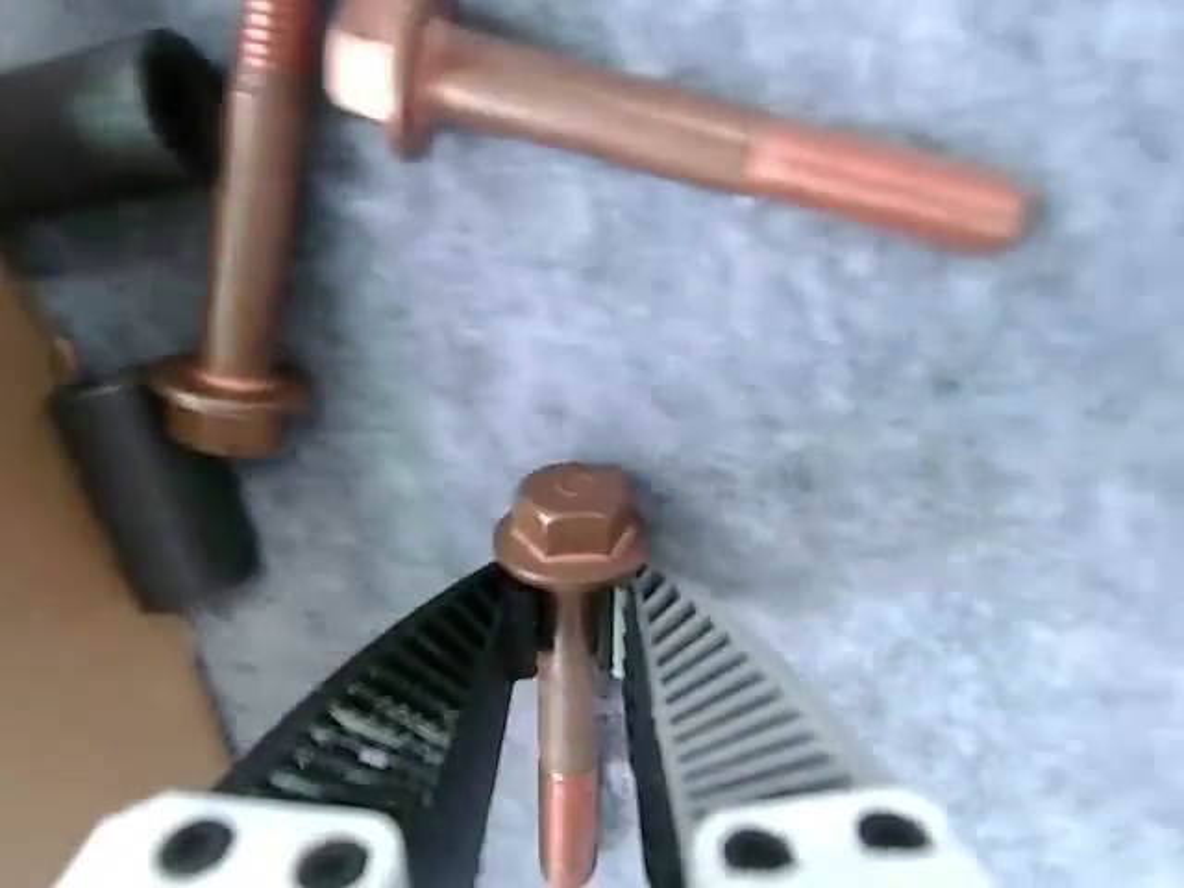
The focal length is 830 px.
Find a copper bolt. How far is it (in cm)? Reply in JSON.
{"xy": [228, 396], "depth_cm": 10.6}
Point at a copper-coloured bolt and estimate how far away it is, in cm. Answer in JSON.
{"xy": [409, 69], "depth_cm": 8.7}
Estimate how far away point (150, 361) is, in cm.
11.9
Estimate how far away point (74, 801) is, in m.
0.114
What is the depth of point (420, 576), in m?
0.128
